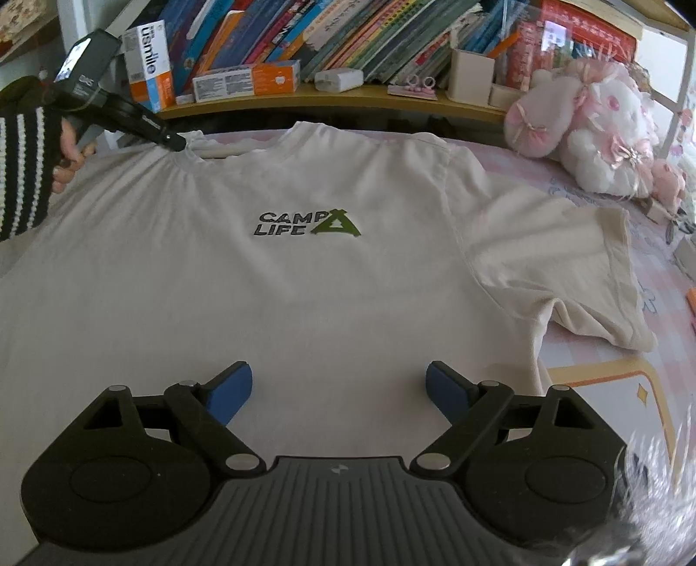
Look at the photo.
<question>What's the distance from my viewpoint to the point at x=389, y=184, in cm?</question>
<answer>26.4</answer>
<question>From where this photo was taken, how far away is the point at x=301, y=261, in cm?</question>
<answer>20.6</answer>
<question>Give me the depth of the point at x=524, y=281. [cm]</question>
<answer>19.8</answer>
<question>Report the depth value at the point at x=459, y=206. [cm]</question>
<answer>25.1</answer>
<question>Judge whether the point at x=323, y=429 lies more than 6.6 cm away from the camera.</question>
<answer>Yes</answer>
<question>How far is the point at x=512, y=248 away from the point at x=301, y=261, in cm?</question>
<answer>15.9</answer>
